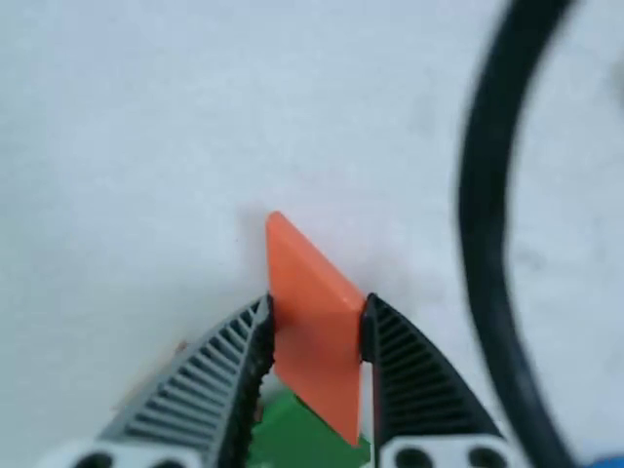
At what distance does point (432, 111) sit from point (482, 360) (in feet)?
0.25

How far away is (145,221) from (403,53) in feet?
0.26

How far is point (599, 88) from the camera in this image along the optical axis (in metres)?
0.10

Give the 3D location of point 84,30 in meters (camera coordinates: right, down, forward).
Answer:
(-0.054, -0.048, 0.104)

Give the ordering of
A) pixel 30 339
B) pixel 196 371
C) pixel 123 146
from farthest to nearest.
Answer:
pixel 30 339, pixel 123 146, pixel 196 371

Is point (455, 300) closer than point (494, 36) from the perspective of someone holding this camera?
No

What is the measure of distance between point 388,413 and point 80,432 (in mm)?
123

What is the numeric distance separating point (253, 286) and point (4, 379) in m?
0.09

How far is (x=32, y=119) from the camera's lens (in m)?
0.11

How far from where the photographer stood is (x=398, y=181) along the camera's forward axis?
115 millimetres

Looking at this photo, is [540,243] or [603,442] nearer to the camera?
[540,243]

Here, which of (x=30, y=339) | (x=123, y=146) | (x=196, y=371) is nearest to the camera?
(x=196, y=371)

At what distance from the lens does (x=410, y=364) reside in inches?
3.80

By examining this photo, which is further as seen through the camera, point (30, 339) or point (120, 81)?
point (30, 339)

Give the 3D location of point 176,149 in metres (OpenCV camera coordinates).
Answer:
(-0.035, -0.022, 0.114)

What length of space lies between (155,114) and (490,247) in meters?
0.10

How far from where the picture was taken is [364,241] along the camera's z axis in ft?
0.40

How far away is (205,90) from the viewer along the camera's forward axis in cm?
10.8

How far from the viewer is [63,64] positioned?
108 millimetres

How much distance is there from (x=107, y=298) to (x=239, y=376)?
0.200ft

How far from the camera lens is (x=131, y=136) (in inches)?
4.47

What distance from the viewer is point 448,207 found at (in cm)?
11.7

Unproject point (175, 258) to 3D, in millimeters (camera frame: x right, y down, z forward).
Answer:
(-39, 7, 126)
